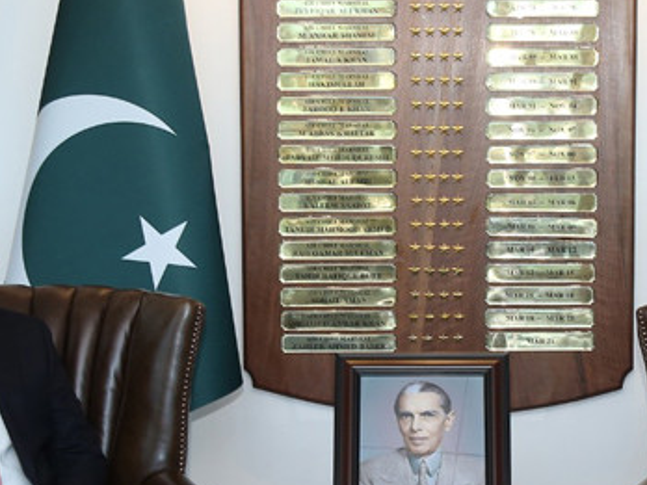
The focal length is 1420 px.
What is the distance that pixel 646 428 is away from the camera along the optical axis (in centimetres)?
375

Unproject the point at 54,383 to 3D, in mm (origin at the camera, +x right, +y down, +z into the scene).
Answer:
(-570, 301, 3036)

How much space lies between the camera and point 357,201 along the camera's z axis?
371 cm

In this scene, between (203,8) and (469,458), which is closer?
(469,458)

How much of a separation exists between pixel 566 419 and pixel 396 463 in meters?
1.02

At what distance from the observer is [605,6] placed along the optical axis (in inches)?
143

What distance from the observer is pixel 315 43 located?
3689 millimetres

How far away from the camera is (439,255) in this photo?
3.68 meters

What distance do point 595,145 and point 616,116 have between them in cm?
9

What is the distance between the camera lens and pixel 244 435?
380 cm

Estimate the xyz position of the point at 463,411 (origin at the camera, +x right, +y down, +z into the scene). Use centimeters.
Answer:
(29, 35, 289)

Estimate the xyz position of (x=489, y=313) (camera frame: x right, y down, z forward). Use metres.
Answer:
(0.43, 0.18, 3.69)

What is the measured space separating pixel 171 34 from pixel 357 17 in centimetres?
49

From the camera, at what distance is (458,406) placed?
2893 mm

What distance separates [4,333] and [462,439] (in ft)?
3.25

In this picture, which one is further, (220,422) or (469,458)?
(220,422)

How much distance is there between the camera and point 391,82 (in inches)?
145

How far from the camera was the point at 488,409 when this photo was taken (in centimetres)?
288

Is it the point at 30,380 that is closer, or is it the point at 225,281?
the point at 30,380

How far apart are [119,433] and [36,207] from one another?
2.17ft

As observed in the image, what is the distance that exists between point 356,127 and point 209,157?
40cm
